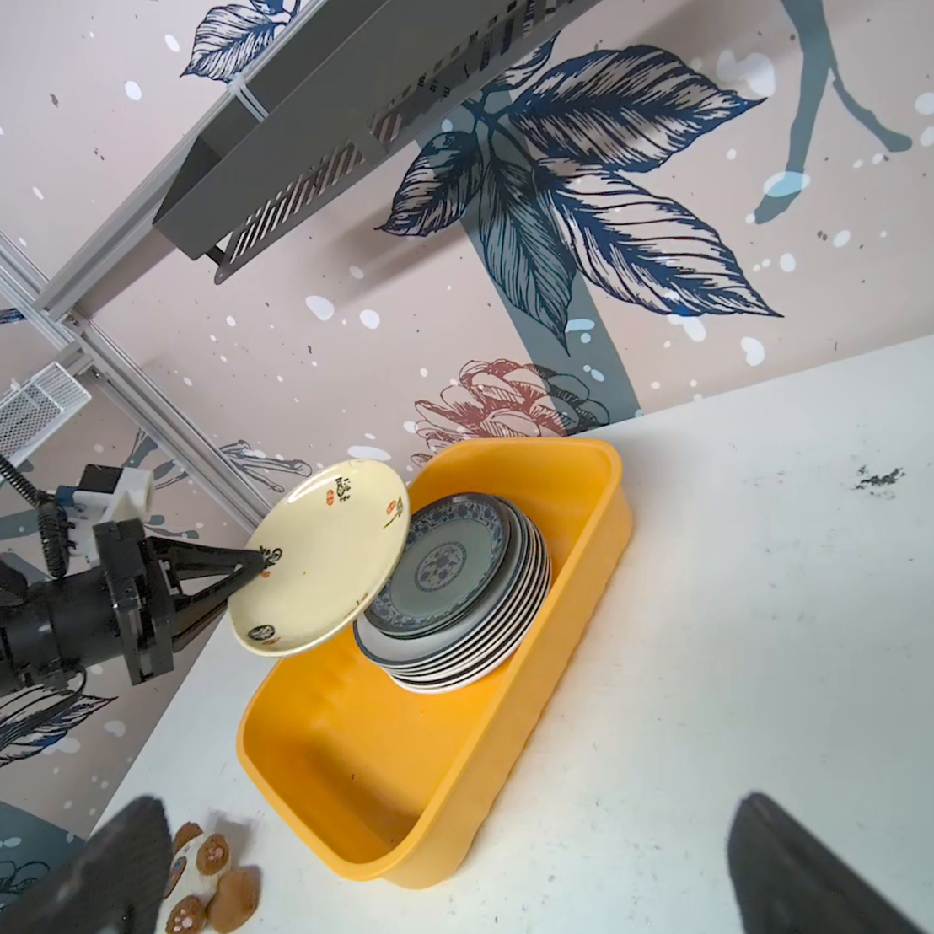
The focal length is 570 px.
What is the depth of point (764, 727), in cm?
33.1
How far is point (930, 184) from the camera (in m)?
0.409
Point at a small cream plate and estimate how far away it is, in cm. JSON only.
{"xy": [332, 532], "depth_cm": 42.5}
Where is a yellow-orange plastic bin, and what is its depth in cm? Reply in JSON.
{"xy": [378, 764], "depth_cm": 47.1}
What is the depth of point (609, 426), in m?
0.603
